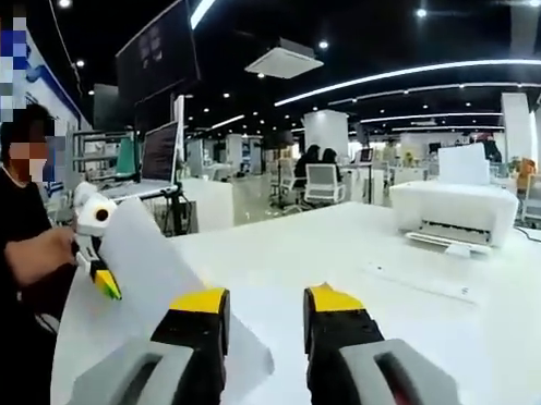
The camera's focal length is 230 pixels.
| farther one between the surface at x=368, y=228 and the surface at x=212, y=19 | surface at x=212, y=19 |
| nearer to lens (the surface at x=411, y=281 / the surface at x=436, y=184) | surface at x=411, y=281 |
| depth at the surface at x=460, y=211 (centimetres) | 49 |
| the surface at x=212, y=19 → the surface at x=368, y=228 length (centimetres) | 293 |
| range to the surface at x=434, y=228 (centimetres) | 59 |
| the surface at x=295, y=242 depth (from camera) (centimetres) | 64 |
